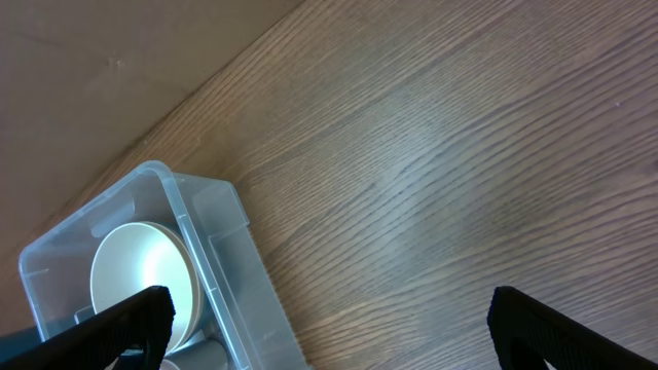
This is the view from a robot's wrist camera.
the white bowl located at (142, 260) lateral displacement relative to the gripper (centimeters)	left 25
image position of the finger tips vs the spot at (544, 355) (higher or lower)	higher
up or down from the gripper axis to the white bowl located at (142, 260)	down
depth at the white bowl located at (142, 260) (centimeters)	44
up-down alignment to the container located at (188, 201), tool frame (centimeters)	down 9
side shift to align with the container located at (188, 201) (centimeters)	left 15
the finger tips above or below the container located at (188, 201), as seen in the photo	below
